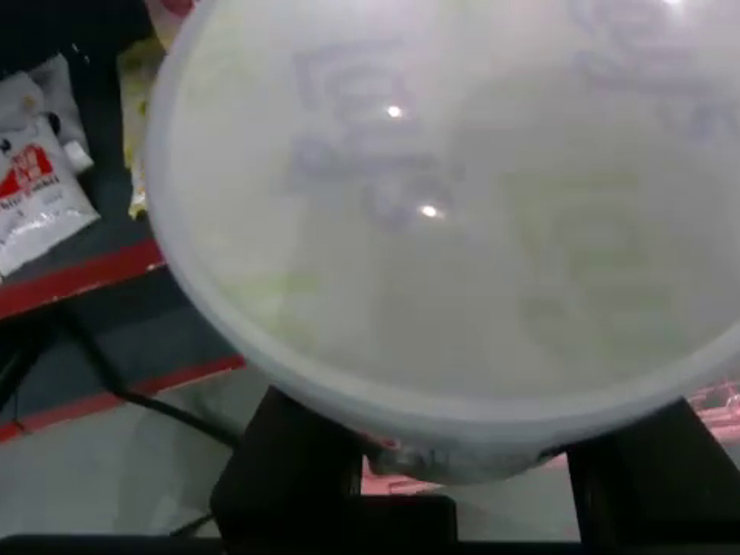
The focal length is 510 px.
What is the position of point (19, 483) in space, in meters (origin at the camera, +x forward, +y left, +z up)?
(1.154, 0.751, -0.444)

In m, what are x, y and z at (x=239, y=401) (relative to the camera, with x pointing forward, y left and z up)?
(1.078, 0.270, -0.260)

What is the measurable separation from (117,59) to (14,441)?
2.985 ft

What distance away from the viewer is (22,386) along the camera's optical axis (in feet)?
3.556

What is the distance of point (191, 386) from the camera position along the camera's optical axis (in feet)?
3.602

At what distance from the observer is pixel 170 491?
3.544 feet

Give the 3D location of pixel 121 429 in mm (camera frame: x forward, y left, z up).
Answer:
(1126, 529, -326)

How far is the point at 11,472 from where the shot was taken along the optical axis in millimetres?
1162

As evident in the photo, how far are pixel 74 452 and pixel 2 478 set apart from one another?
0.563 feet

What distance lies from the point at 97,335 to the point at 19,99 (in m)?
0.540

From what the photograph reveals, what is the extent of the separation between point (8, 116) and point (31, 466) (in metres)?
0.830

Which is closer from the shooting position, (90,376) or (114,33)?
(114,33)

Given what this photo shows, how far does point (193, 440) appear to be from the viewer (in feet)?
3.571

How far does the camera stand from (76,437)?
1.144 metres

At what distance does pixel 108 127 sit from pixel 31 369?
65.1cm

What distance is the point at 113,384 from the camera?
40.89 inches

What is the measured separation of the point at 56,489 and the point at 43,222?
76.4 centimetres

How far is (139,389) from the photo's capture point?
1037 millimetres

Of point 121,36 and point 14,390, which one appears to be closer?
point 121,36

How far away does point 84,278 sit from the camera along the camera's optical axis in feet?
2.166

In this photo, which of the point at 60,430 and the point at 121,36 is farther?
the point at 60,430
